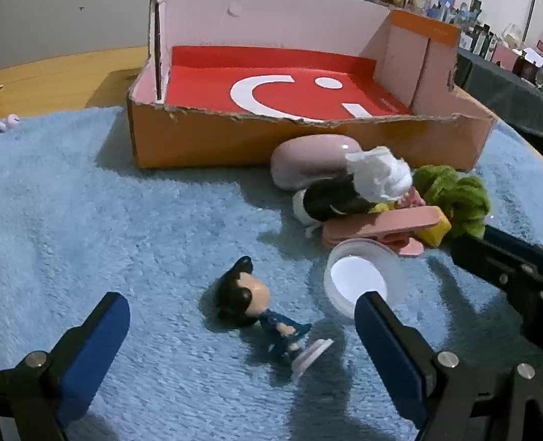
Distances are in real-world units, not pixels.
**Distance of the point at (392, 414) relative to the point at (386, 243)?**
8.4 centimetres

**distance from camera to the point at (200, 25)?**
28.8 centimetres

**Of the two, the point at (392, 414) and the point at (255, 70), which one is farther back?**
the point at (255, 70)

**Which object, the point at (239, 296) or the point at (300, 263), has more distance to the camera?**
the point at (300, 263)

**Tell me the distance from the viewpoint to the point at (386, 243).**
15.2 centimetres

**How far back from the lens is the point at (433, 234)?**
15.9 centimetres

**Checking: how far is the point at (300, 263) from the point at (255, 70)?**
26.7 centimetres

